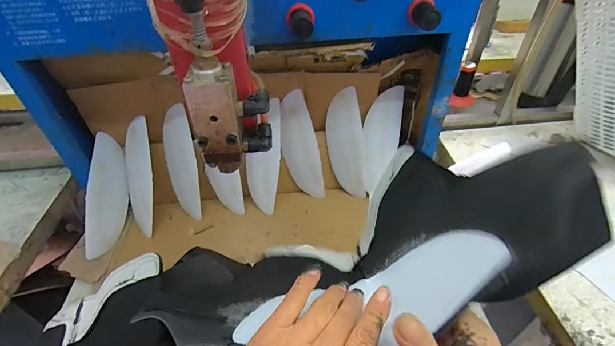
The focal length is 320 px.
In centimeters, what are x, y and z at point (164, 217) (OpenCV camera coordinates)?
(-27.9, 8.7, 62.9)

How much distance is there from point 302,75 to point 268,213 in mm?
270

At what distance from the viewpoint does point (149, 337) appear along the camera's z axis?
14.88 inches

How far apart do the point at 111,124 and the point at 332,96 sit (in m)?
0.403

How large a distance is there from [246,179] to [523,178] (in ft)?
1.622

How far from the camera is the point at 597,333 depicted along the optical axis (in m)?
0.397

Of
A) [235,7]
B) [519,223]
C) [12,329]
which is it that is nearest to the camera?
[519,223]

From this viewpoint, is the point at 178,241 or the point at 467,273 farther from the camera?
the point at 178,241

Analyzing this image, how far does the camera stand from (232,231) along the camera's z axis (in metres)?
0.616

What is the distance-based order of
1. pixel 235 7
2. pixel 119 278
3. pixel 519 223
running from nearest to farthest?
pixel 519 223
pixel 235 7
pixel 119 278

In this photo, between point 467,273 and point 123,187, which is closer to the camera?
point 467,273

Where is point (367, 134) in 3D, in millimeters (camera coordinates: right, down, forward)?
(116, -75, 613)

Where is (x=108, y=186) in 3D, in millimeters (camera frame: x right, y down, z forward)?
(-368, 24, 593)

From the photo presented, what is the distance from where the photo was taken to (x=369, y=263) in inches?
12.59

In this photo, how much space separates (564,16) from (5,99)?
1.321 meters

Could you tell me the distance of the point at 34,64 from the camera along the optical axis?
17.54 inches

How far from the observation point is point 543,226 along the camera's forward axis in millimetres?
196

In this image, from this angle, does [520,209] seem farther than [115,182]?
No

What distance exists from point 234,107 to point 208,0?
76 millimetres

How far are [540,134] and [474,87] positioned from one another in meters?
0.204

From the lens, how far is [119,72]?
1.597 feet

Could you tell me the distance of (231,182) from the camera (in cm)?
62.6

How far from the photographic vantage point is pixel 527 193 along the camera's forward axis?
0.704 ft
